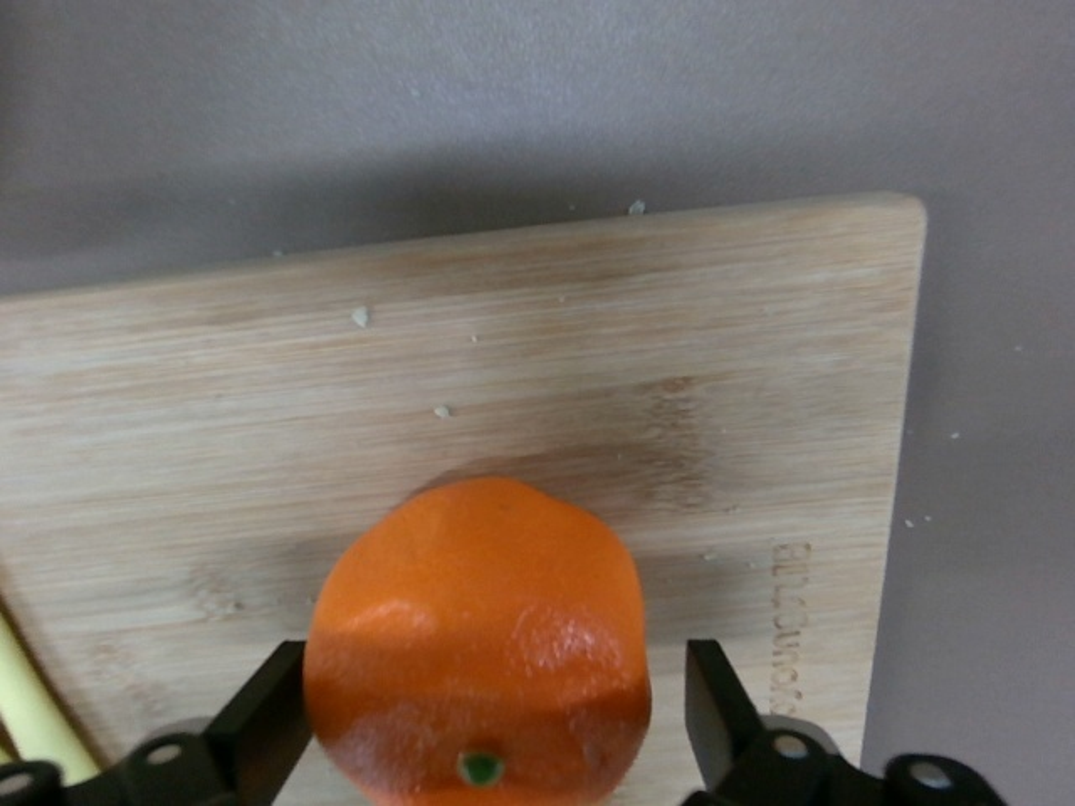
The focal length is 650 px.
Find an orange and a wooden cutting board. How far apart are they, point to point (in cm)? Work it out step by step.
Orange: pixel (476, 675), depth ≈ 11.6 cm
Wooden cutting board: pixel (692, 373), depth ≈ 14.8 cm
Difference across the image ≈ 7.2 cm
Depth difference = 14.8 - 11.6 = 3.2 cm
Total distance = √(difference across the image² + depth difference²) = √(7.2² + 3.2²) = 7.9 cm
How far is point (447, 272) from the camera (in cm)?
13.8
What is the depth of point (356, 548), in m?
0.137
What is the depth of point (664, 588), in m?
0.172
